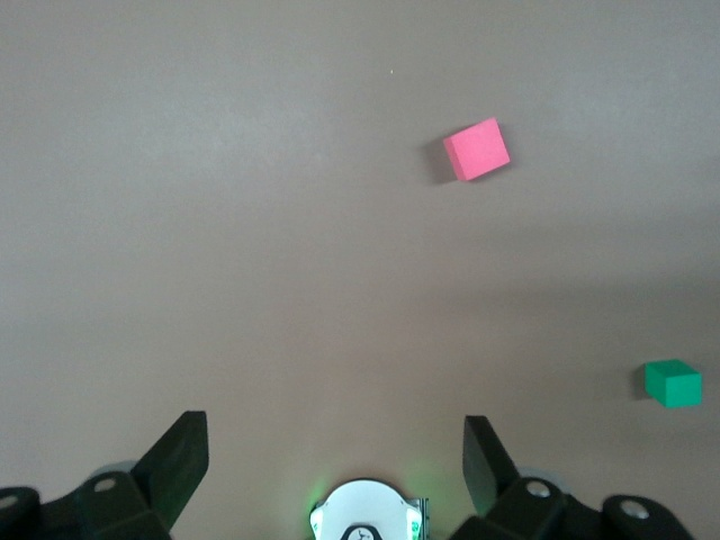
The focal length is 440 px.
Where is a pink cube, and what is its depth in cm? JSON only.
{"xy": [476, 149], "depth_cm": 55.1}
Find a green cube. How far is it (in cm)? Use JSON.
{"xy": [673, 383], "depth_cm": 62.0}
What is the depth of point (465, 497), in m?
0.73
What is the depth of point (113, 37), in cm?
58.5
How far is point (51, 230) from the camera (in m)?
0.65
